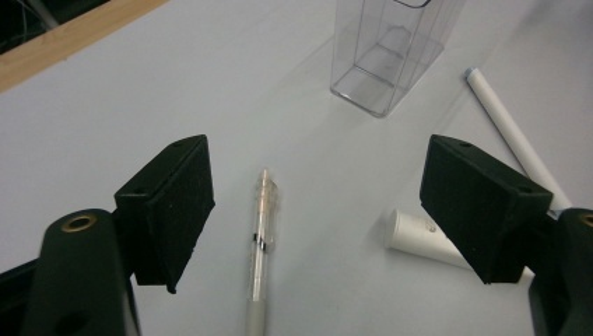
camera to the point at (x=228, y=275) distance pls
I need it in centimeters. -> 20.1
How far is the point at (x=432, y=20) from me, looking through this camera in centimeters? -> 21.6
Looking at this photo, what's the depth of the point at (x=323, y=286) in centimeters? -> 19.6
Quick one: depth of the point at (x=109, y=73) in centimeters? -> 30.8
